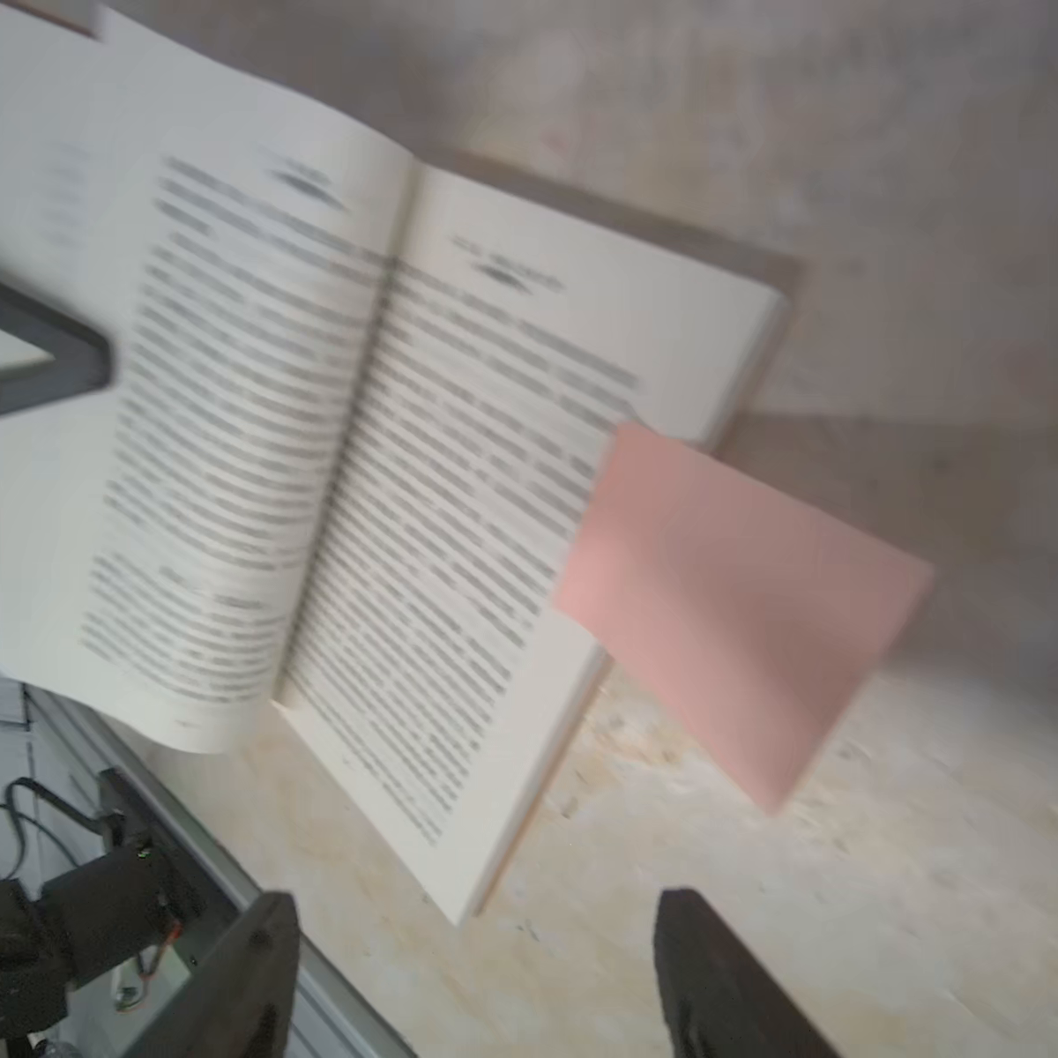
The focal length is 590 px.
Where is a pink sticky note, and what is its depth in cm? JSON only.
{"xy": [744, 600], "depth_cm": 12.2}
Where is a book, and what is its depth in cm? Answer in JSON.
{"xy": [280, 531], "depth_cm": 20.7}
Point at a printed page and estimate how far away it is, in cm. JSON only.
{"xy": [550, 332], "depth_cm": 16.2}
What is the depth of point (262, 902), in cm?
8.6
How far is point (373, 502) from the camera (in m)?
0.22
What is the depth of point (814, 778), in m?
0.14
